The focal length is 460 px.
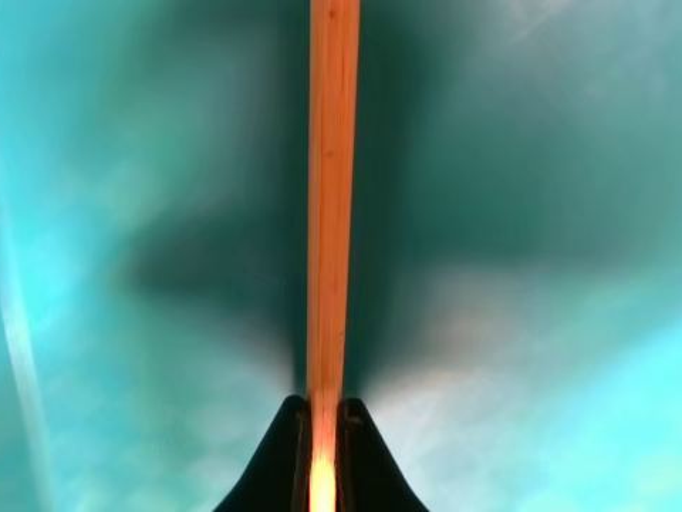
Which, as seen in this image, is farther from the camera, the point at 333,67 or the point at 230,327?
the point at 230,327

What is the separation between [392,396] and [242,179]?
5.4 centimetres

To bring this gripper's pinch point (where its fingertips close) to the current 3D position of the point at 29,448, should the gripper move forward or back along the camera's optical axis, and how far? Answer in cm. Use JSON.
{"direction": "forward", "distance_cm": 2.1}

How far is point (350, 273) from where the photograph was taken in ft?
0.287

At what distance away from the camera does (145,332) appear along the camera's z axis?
9.7cm

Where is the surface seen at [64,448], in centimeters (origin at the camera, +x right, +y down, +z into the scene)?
(-7.1, 5.0, 11.5)

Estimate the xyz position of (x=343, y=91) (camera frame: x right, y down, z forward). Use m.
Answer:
(0.000, -0.027, 0.075)

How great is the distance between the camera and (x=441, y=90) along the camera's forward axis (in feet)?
0.243

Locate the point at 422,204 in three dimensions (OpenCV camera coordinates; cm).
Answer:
(1.4, -0.9, 8.2)

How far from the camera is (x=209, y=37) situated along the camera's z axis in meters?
0.073

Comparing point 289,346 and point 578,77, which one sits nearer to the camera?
point 578,77

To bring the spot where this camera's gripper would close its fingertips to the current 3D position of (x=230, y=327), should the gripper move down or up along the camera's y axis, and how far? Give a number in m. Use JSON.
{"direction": "up", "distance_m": 0.019}

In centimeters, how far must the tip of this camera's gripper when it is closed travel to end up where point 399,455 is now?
2.4

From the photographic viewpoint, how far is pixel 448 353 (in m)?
0.093

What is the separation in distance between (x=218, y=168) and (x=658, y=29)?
7.2 centimetres

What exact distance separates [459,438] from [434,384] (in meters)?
0.016

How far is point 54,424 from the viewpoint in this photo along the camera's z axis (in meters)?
0.112

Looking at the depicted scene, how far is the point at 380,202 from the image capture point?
0.082 meters

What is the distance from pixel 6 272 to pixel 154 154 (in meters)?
0.045

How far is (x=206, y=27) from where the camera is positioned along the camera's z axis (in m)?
0.073

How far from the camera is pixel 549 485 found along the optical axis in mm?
107

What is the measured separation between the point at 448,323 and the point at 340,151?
3.9 cm

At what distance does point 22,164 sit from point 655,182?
4.45 inches

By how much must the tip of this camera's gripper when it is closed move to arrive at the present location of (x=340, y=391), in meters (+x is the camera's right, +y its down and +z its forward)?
(0.004, -0.006, 0.002)
